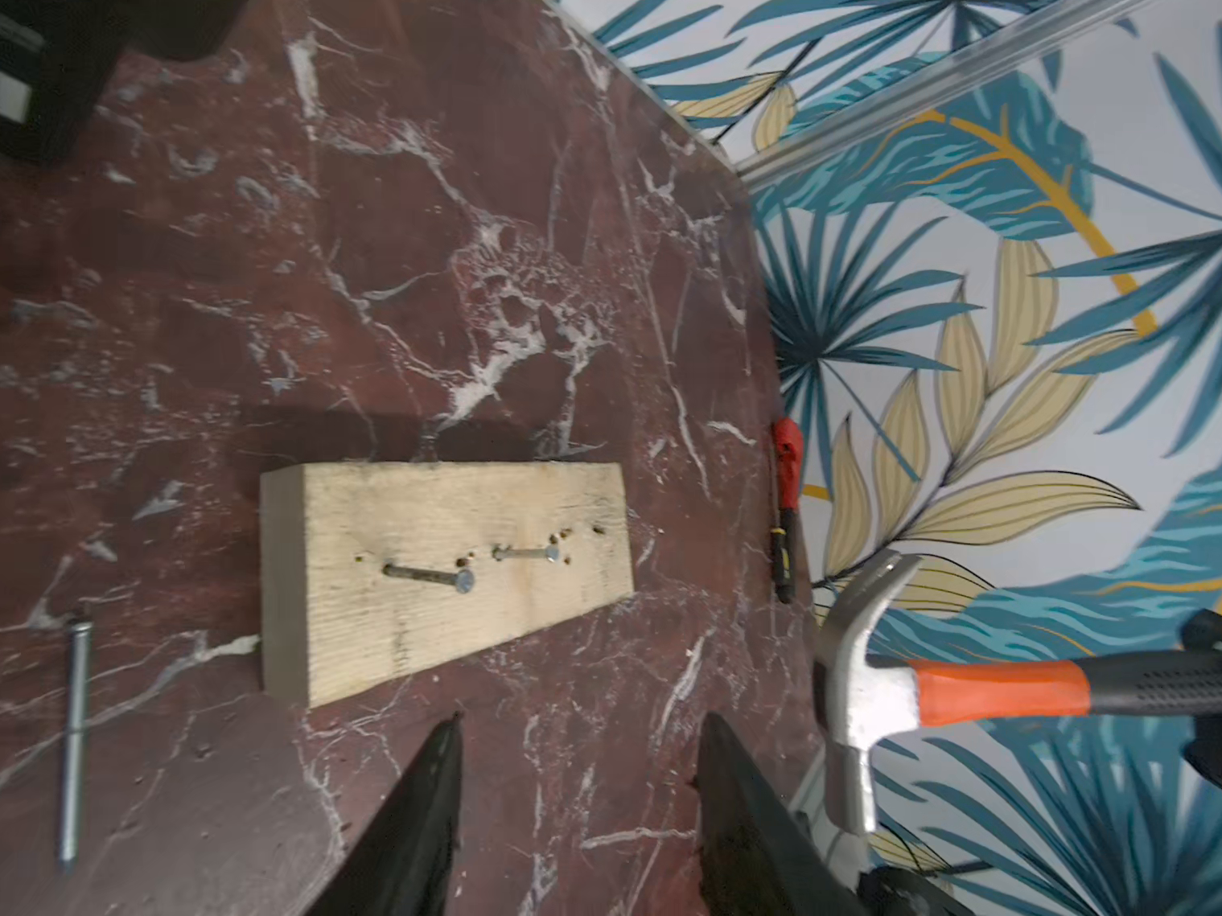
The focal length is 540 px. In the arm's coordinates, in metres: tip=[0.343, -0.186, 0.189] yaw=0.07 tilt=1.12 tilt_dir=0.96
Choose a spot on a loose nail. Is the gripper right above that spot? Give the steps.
Loose nail: pixel (74, 737)
Where the gripper would land: (206, 676)
Offset right in the picture ≈ -0.032 m
Offset up in the picture ≈ -0.014 m
Picture right, in the arm's axes = (cos(yaw), sin(yaw)) = (cos(0.07), sin(0.07)) = (0.998, 0.070)
Picture up, in the arm's axes = (-sin(yaw), cos(yaw)) = (-0.070, 0.998)
Move = offset right × picture right + offset up × picture up = -0.032 × (0.998, 0.070) + (-0.014) × (-0.070, 0.998) = (-0.031, -0.016) m
New position = tip + move = (0.343, -0.186) + (-0.031, -0.016) = (0.312, -0.202) m
Length of the move = √((-0.031)² + (-0.016)²) = 0.035 m
Lined up (within 0.02 m)? 0.035 ≥ 0.02, so no
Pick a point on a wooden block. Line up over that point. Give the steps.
Wooden block: pixel (392, 527)
Where the gripper would land: (206, 676)
Offset right in the picture ≈ 0.043 m
Offset up in the picture ≈ 0.050 m
Picture right, in the arm's axes = (cos(yaw), sin(yaw)) = (cos(0.07), sin(0.07)) = (0.998, 0.070)
Picture up, in the arm's axes = (-sin(yaw), cos(yaw)) = (-0.070, 0.998)
Move = offset right × picture right + offset up × picture up = 0.043 × (0.998, 0.070) + 0.050 × (-0.070, 0.998) = (0.039, 0.053) m
New position = tip + move = (0.343, -0.186) + (0.039, 0.053) = (0.382, -0.133) m
Length of the move = √(0.039² + 0.053²) = 0.066 m
Lined up already (within 0.02 m)? 0.066 ≥ 0.02, so no
